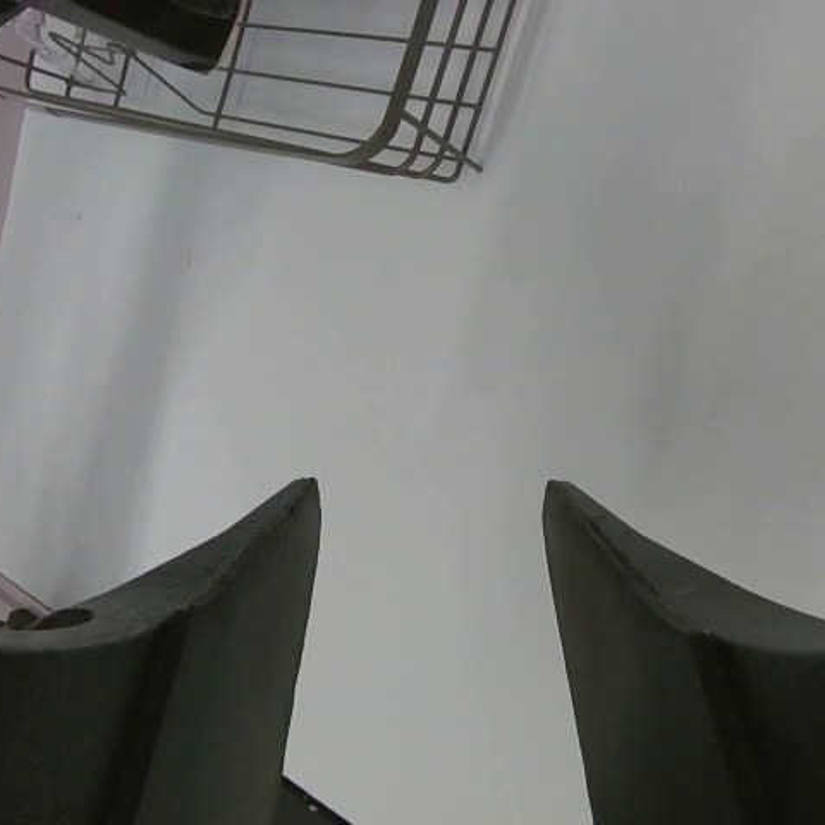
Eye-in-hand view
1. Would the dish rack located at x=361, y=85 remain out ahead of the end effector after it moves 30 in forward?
No
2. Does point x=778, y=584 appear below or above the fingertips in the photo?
Below
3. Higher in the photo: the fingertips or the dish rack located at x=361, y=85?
The dish rack located at x=361, y=85
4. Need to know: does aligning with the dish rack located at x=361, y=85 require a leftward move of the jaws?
Yes
